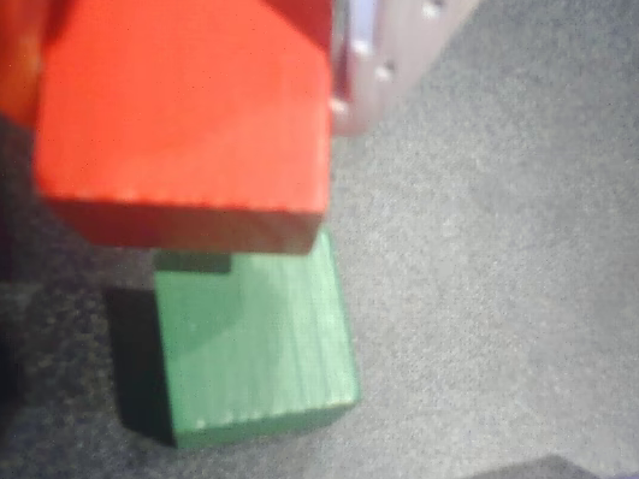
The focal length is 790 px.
Q: Any green cube in view?
A: yep
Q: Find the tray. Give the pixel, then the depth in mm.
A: not in the image
Q: If you stretched a string from the spot at pixel [94, 343] straight to the spot at pixel [114, 449], how long would it be?
A: 13 mm
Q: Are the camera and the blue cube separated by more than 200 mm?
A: not in the image
Q: How far is the spot at pixel [544, 394] from where the picture was taken?
A: 100 mm
